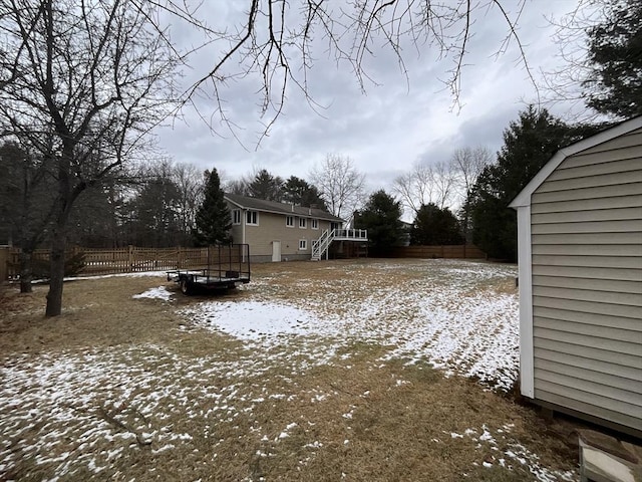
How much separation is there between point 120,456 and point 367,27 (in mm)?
4050

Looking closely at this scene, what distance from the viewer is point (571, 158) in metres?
2.95

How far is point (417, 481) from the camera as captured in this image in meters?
2.21

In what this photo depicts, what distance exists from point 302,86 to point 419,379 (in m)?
3.84

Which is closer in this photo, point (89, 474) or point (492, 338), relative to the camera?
point (89, 474)

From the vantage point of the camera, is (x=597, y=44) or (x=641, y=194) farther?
(x=597, y=44)

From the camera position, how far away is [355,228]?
33281 millimetres

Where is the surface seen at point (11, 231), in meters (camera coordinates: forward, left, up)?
(10.31, 10.98, 0.34)

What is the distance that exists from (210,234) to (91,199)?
12045mm

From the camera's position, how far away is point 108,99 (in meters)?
6.19

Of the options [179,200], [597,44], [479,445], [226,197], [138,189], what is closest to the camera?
[479,445]

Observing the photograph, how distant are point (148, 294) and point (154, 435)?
8080 mm

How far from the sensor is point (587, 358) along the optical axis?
9.35 ft

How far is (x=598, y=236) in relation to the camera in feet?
9.17

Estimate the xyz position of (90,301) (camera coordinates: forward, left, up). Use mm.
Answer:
(8383, 6642, -1751)

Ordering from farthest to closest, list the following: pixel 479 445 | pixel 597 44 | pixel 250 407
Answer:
pixel 597 44 > pixel 250 407 > pixel 479 445

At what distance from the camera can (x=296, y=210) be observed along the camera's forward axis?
28.3m

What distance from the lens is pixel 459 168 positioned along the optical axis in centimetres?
3691

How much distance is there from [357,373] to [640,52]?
6.81 m

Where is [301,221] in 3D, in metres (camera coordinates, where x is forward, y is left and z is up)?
(27.72, 1.87, 1.87)

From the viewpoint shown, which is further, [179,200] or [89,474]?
[179,200]

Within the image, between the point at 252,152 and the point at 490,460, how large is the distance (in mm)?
3472

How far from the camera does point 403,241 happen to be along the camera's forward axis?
3434cm
